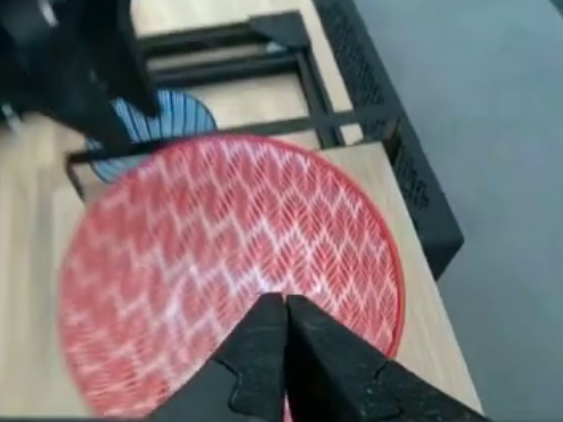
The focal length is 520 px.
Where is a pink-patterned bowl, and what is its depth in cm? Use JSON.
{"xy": [232, 257], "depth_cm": 19.4}
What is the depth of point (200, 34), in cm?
59.6
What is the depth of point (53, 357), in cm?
42.7
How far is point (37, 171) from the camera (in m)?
0.524
